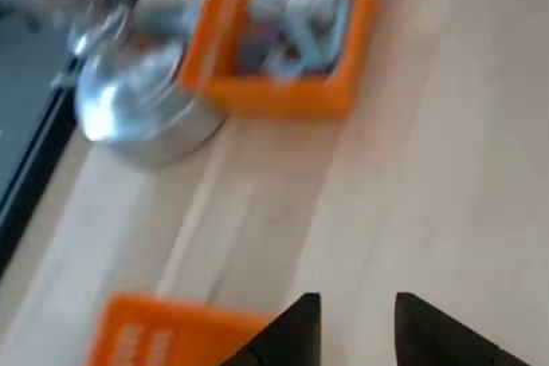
Before grasping the small orange basket at (164, 339), what lateral and vertical alignment move is needed (cm)? Roughly is fine. Answer: 11 to the left / 10 down
Is the small orange basket at (164, 339) still farther away than 8.7 centimeters along the line the tool tip is pointing? Answer: yes
